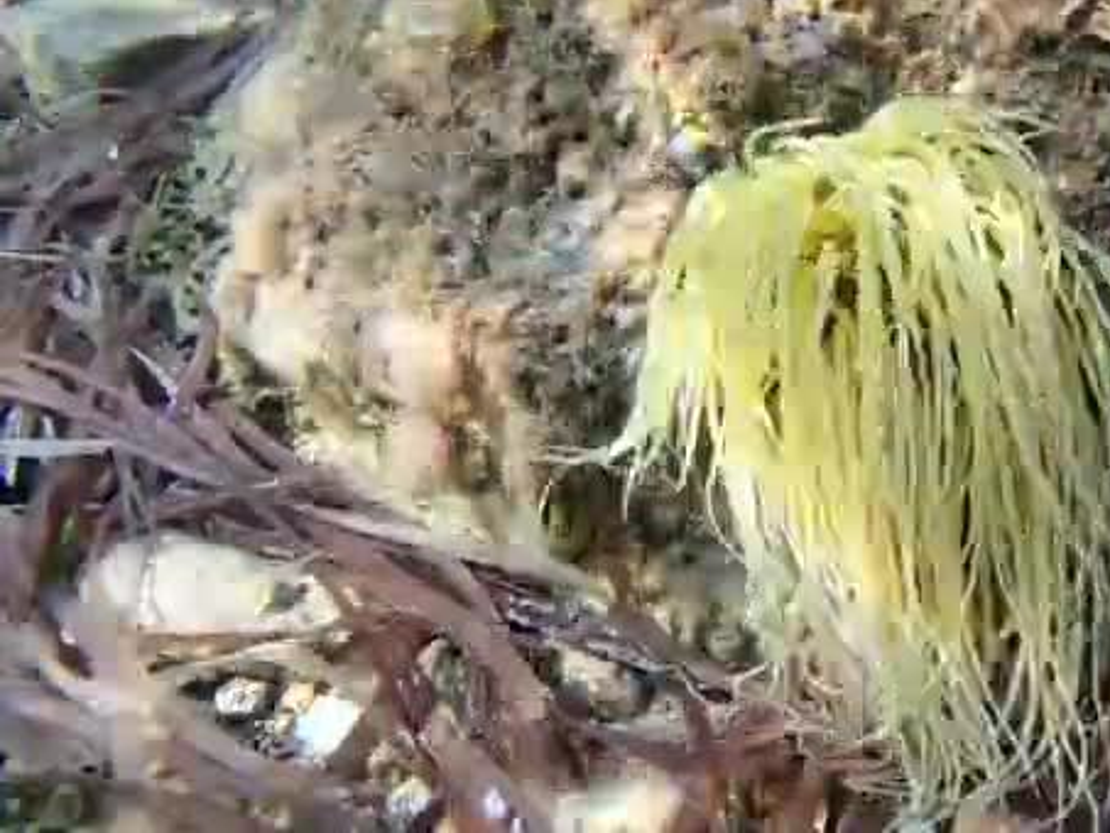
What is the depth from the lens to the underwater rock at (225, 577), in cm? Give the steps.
Edges: (78, 590), (327, 590)
Actual size parallel to the image plane ≈ 5.3 cm
Size in the image = 327 - 78 = 249 px
Focal length ≈ 2560 px
Distance = focal length · actual size / size in the image = 2560 · 5.3 / 249 = 54.5 cm
